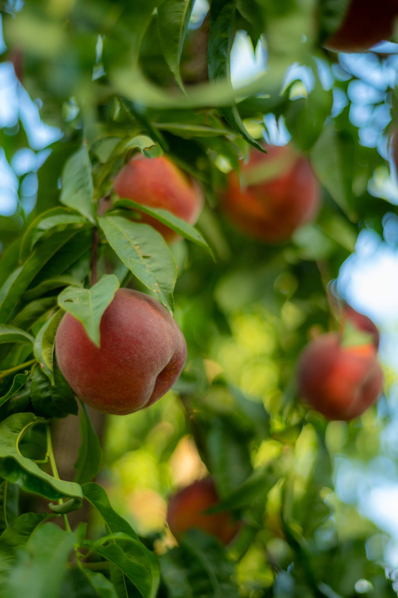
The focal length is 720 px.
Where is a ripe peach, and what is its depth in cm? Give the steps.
Location: (122, 354)
Edge pixels: (66, 378), (179, 330)
Size in the image = sqrt((179 - 66)**2 + (378 - 330)**2) = 123 px
Physical size ~ 7.0 cm
Depth = focal length * physical size / size in the image = 720 * 7.0 / 123 = 41.0 cm
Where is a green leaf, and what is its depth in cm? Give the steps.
Location: (143, 254)
Edge pixels: (111, 216), (173, 308)
Size in the image = sqrt((173 - 111)**2 + (308 - 216)**2) = 111 px
Physical size ~ 6.3 cm
Depth = focal length * physical size / size in the image = 720 * 6.3 / 111 = 40.9 cm
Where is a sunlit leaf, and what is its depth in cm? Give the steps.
Location: (168, 222)
Edge pixels: (120, 199), (211, 252)
Size in the image = sqrt((211 - 120)**2 + (252 - 199)**2) = 105 px
Physical size ~ 6.4 cm
Depth = focal length * physical size / size in the image = 720 * 6.4 / 105 = 43.9 cm
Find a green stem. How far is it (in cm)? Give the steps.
Location: (55, 470)
Edge pixels: (47, 424), (68, 531)
Size in the image = sqrt((68 - 47)**2 + (531 - 424)**2) = 109 px
Physical size ~ 6.2 cm
Depth = focal length * physical size / size in the image = 720 * 6.2 / 109 = 41.0 cm
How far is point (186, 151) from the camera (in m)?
0.550
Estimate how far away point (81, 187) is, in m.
0.448
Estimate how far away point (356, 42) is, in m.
0.585
